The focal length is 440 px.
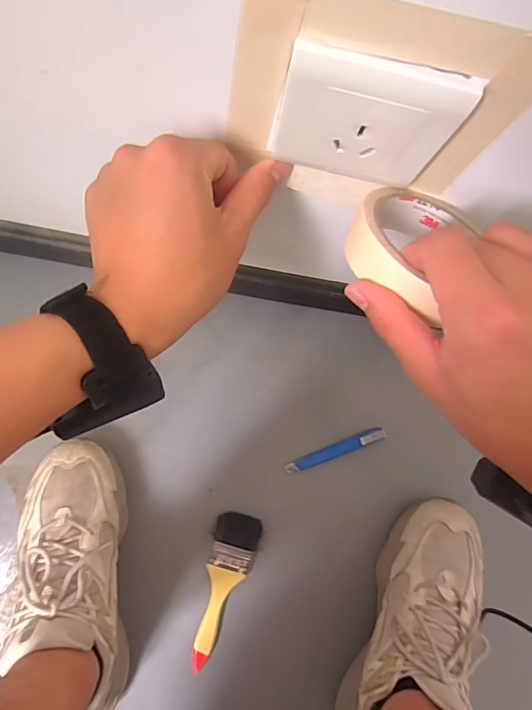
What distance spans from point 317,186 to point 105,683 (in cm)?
47.9

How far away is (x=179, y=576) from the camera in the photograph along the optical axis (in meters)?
0.516

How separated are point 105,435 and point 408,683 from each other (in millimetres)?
402

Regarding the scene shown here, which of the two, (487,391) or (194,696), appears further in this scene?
(194,696)

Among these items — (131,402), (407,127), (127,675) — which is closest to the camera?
(407,127)

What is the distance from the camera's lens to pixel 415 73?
19.6cm

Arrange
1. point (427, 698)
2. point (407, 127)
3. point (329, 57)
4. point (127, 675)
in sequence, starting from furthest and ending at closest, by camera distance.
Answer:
point (127, 675) → point (427, 698) → point (407, 127) → point (329, 57)

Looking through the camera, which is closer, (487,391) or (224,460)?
(487,391)

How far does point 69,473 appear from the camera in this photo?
476mm

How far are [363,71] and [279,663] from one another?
59.4cm

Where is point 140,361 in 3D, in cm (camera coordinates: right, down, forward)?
(-6.7, 0.3, 23.6)

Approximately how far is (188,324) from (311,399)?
304 mm

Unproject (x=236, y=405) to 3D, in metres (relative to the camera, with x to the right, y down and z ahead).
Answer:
(-0.036, 0.062, 0.540)

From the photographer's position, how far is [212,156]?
240mm

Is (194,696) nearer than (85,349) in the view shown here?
No

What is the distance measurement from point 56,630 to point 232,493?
217 mm

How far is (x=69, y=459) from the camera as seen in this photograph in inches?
18.97

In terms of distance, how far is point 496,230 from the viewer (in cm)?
22.1

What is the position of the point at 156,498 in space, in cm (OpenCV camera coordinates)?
(-13.2, 17.2, 52.9)

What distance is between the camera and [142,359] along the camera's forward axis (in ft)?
0.775

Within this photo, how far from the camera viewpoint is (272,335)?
53.3cm

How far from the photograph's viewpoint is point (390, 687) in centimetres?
40.8

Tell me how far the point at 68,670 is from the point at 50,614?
5.3cm
